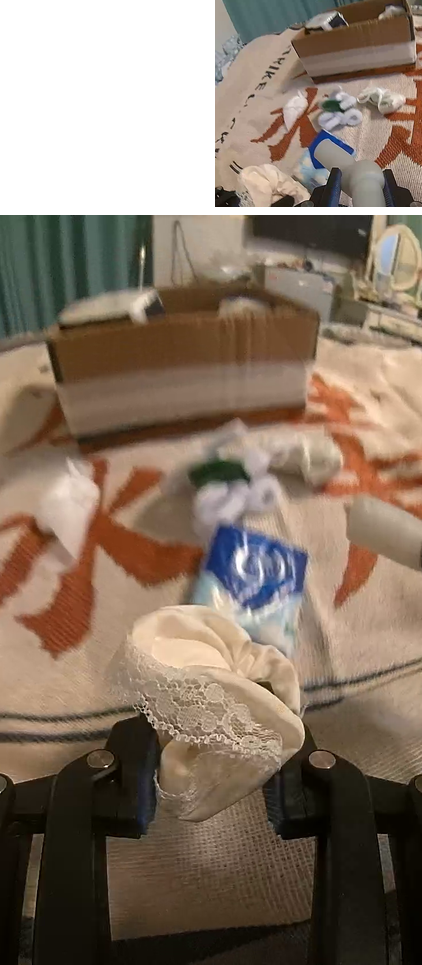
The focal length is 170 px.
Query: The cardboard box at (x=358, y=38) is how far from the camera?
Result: 254 mm
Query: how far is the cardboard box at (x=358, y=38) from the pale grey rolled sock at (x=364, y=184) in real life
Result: 229 mm
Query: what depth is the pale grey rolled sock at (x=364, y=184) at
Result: 87 mm
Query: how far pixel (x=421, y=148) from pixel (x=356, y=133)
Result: 86 mm
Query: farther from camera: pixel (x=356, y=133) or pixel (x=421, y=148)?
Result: pixel (x=356, y=133)
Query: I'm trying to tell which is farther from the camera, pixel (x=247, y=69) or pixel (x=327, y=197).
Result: pixel (x=247, y=69)
